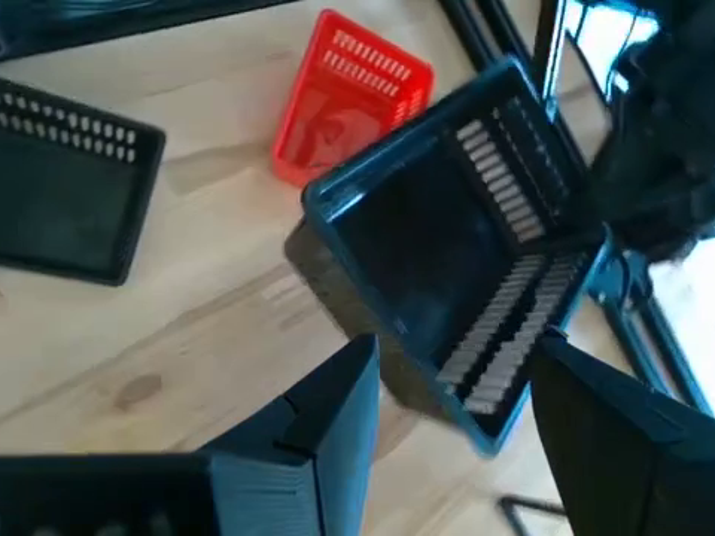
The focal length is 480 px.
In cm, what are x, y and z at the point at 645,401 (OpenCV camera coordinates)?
(4.3, 2.0, 6.7)

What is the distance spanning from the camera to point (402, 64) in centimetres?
44.5

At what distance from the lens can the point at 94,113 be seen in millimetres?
333

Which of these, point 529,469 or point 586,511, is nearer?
point 586,511

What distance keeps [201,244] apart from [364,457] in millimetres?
335

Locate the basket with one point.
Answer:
(440, 283)

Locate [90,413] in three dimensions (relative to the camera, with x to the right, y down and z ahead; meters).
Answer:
(-0.180, 0.098, 0.346)

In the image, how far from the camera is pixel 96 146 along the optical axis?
36.4 centimetres

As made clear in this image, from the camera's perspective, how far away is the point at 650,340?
559 millimetres

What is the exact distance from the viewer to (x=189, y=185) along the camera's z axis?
397mm

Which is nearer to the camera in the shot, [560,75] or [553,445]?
[553,445]

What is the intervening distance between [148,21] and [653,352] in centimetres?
63.1

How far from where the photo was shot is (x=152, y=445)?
355 mm

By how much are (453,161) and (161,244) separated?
234 mm

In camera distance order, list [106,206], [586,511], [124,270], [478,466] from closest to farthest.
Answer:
1. [586,511]
2. [124,270]
3. [106,206]
4. [478,466]

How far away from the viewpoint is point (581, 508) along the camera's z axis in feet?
0.250

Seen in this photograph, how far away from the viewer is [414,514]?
418 mm

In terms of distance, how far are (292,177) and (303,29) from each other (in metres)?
0.159
